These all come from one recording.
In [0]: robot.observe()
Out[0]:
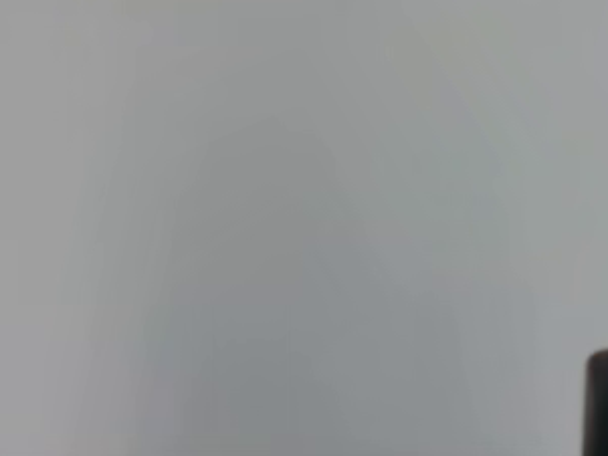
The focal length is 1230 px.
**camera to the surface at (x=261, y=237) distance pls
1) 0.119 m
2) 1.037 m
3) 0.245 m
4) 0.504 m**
4) 0.504 m

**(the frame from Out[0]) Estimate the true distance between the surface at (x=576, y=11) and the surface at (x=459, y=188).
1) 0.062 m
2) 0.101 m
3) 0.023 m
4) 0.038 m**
2) 0.101 m

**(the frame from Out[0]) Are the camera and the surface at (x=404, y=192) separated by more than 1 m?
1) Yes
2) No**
2) No

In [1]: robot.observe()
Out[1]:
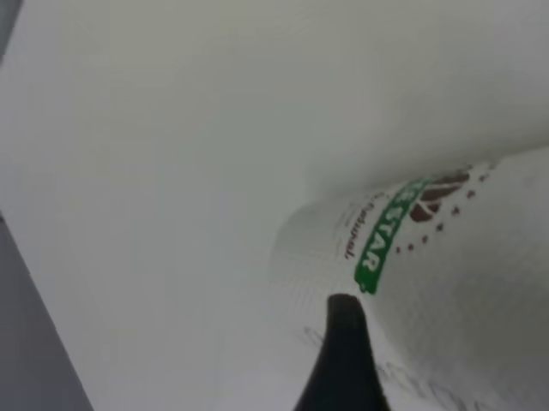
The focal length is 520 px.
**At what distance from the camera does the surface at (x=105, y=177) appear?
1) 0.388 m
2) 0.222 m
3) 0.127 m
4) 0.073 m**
1) 0.388 m

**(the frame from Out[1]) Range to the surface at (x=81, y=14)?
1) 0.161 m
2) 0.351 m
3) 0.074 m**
2) 0.351 m

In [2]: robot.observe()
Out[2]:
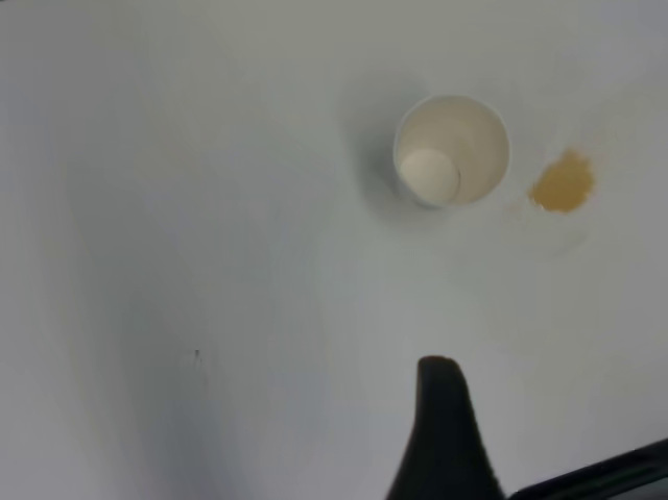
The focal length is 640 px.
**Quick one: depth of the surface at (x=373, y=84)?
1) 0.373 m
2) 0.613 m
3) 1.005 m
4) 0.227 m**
2) 0.613 m

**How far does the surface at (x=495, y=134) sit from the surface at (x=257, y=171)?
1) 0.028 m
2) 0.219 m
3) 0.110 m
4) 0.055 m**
2) 0.219 m

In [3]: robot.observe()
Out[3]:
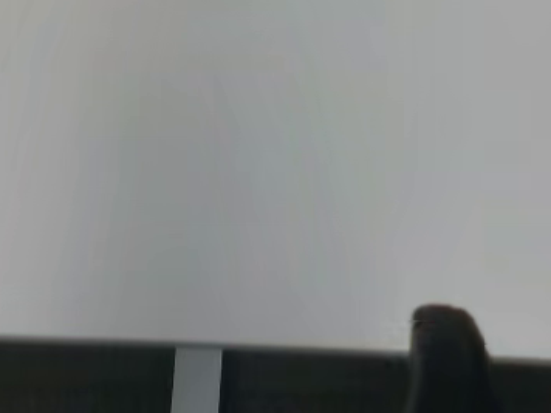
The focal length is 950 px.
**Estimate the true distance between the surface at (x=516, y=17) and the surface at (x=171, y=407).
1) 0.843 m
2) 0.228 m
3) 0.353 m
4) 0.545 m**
1) 0.843 m

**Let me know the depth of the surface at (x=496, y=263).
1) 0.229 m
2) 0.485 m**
2) 0.485 m

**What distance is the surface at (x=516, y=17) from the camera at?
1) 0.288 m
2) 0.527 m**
2) 0.527 m

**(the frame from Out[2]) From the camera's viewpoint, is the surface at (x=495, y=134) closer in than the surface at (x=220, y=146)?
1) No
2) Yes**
2) Yes

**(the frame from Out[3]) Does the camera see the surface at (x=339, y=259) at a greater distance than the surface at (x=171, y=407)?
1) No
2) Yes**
1) No

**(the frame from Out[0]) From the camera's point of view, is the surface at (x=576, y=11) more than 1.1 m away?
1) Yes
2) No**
2) No

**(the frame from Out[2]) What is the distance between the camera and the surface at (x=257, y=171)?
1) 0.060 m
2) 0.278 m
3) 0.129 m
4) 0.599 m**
4) 0.599 m

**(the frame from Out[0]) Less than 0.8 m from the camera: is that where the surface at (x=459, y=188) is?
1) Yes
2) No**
1) Yes

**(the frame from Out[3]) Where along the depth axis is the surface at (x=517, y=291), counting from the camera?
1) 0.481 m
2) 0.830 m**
1) 0.481 m

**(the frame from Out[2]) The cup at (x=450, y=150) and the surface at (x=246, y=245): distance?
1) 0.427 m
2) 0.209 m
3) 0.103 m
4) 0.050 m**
2) 0.209 m

